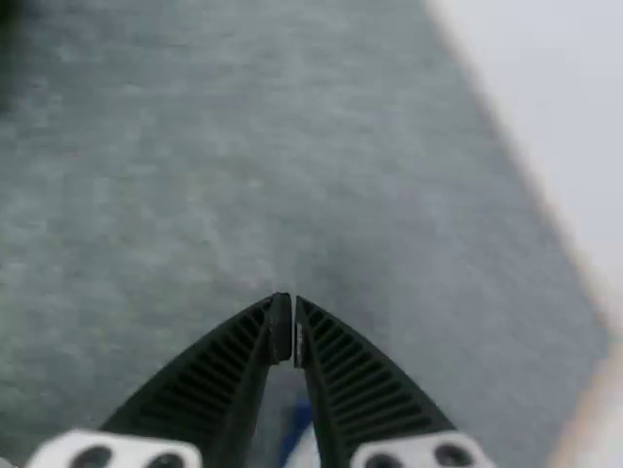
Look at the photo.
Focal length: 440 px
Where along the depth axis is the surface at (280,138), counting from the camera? 32.4 cm.
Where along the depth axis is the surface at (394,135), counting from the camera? 37.2 cm.
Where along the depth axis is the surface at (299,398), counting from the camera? 32.4 cm.
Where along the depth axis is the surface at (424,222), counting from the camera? 38.6 cm.
